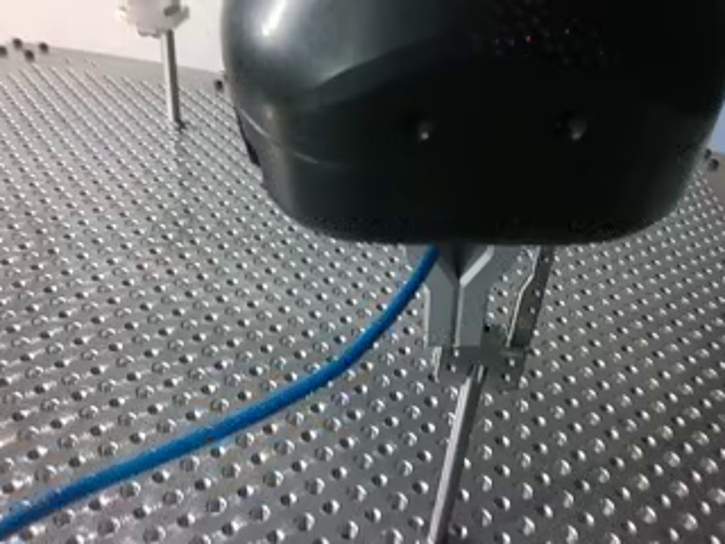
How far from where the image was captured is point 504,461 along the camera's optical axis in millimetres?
347

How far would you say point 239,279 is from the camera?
46.2 cm

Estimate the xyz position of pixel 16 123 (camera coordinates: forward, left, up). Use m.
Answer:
(0.633, 0.304, 0.130)

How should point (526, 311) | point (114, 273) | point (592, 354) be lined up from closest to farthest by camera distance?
point (526, 311) → point (592, 354) → point (114, 273)

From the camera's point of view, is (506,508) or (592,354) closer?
(506,508)

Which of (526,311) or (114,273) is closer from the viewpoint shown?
(526,311)

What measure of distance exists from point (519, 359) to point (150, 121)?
0.531m

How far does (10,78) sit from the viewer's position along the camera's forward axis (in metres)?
0.720

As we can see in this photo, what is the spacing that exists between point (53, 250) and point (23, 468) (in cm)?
19.1

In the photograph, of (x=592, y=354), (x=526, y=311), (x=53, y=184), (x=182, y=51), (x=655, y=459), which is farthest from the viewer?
(x=182, y=51)

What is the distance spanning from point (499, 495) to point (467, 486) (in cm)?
1.6

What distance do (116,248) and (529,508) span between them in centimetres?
32.0

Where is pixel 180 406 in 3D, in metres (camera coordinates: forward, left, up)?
(0.362, 0.094, -0.070)

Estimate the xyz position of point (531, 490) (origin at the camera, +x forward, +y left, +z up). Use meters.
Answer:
(0.333, -0.083, -0.108)

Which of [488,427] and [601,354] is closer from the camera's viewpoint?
[488,427]

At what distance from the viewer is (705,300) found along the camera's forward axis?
491 mm

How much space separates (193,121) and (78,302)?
29.6 cm

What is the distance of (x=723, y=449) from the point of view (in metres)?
0.366

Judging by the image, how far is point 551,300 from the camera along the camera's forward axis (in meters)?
0.474

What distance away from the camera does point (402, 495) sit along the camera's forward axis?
0.325 metres

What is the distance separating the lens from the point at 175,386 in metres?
0.375

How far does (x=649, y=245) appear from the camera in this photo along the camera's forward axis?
552 millimetres

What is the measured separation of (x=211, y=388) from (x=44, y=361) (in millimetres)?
91
